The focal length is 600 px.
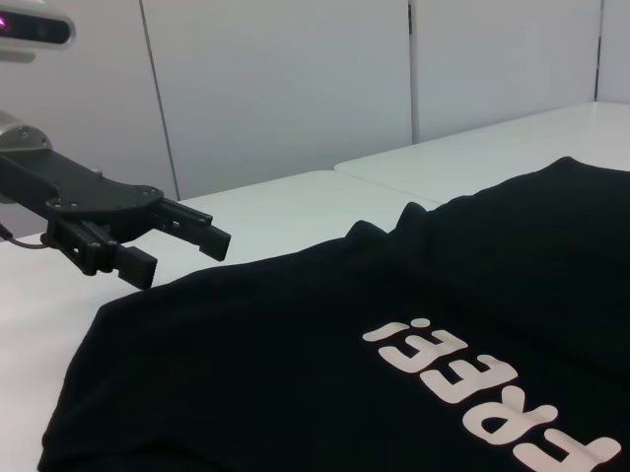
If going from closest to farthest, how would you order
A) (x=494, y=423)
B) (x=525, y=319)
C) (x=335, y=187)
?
(x=494, y=423) → (x=525, y=319) → (x=335, y=187)

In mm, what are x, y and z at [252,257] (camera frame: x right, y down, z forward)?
(-61, 21, 589)

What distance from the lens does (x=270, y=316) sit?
441 millimetres

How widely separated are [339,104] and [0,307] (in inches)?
23.24

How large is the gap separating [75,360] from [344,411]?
0.20m

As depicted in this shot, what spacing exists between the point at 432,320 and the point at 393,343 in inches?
1.58

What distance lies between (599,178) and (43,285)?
0.60 metres

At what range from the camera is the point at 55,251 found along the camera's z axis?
2.149ft

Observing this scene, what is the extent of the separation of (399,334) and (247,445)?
13.8cm

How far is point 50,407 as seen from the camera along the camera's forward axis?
382 millimetres

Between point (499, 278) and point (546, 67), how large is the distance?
78.5 cm

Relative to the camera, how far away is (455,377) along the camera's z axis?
35.2cm

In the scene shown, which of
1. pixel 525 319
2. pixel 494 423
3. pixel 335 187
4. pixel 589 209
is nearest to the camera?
pixel 494 423

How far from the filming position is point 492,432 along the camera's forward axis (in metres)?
0.30

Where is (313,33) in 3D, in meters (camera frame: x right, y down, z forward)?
(-0.003, -0.303, 0.896)

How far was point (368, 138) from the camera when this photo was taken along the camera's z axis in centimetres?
99.0

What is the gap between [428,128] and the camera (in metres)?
1.04

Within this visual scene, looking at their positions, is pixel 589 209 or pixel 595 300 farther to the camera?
pixel 589 209

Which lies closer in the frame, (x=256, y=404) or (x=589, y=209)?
(x=256, y=404)

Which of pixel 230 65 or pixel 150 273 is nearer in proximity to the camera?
pixel 150 273

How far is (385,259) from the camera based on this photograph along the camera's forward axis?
49.0cm

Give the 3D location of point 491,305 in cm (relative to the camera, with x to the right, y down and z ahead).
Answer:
(12.3, 4.9, 41.5)

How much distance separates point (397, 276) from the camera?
474mm
